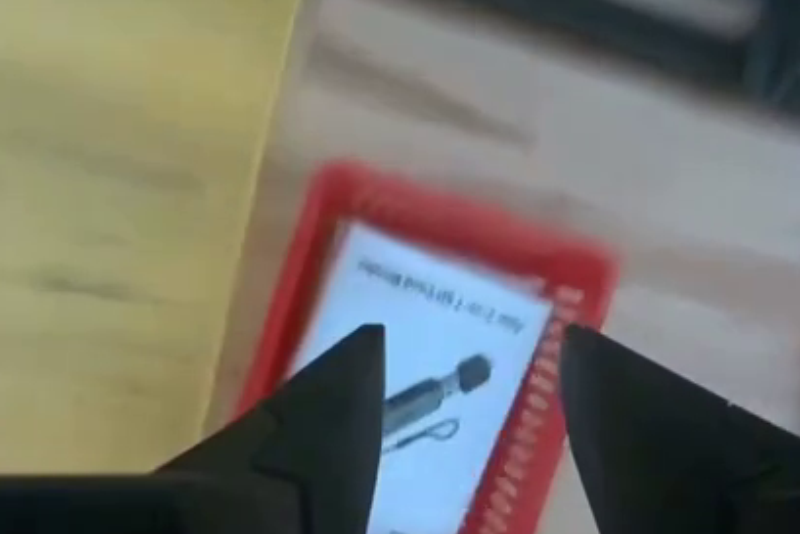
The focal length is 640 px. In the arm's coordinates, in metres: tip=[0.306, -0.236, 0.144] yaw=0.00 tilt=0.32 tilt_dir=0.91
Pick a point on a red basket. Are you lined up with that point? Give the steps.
Red basket: at (433, 218)
Going straight down, the gripper lands at: (375, 254)
Offset right in the image ≈ 0.018 m
Offset up in the image ≈ 0.014 m
Image right, in the arm's axes = (cos(yaw), sin(yaw)) = (cos(0.00), sin(0.00)) = (1.000, 0.000)
Image up, in the arm's axes = (-sin(yaw), cos(yaw)) = (0.000, 1.000)
Move = offset right * image right + offset up * image up = 0.018 * (1.000, 0.000) + 0.014 * (0.000, 1.000) = (0.018, 0.014) m
New position = tip + move = (0.306, -0.236) + (0.018, 0.014) = (0.324, -0.222) m
Length of the move = sqrt(0.018^2 + 0.014^2) = 0.023 m
Lined up (within 0.02 m)? 0.023 >= 0.02, so no
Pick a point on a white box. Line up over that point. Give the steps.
White box: at (458, 319)
Going straight down, the gripper lands at: (375, 254)
Offset right in the image ≈ 0.030 m
Offset up in the image ≈ -0.025 m
Image right, in the arm's axes = (cos(yaw), sin(yaw)) = (cos(0.00), sin(0.00)) = (1.000, 0.000)
Image up, in the arm's axes = (-sin(yaw), cos(yaw)) = (0.000, 1.000)
Move = offset right * image right + offset up * image up = 0.030 * (1.000, 0.000) + (-0.025) * (0.000, 1.000) = (0.030, -0.025) m
New position = tip + move = (0.306, -0.236) + (0.030, -0.025) = (0.336, -0.261) m
Length of the move = sqrt(0.030^2 + (-0.025)^2) = 0.039 m
Lined up already (within 0.02 m)? 0.039 >= 0.02, so no
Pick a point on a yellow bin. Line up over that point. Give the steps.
Yellow bin: at (42, 22)
Going straight down, the gripper lands at: (375, 254)
Offset right in the image ≈ -0.117 m
Offset up in the image ≈ 0.083 m
Image right, in the arm's axes = (cos(yaw), sin(yaw)) = (cos(0.00), sin(0.00)) = (1.000, 0.000)
Image up, in the arm's axes = (-sin(yaw), cos(yaw)) = (0.000, 1.000)
Move = offset right * image right + offset up * image up = -0.117 * (1.000, 0.000) + 0.083 * (0.000, 1.000) = (-0.117, 0.083) m
New position = tip + move = (0.306, -0.236) + (-0.117, 0.083) = (0.189, -0.153) m
Length of the move = sqrt((-0.117)^2 + 0.083^2) = 0.143 m
Lined up already (within 0.02 m)? 0.143 >= 0.02, so no
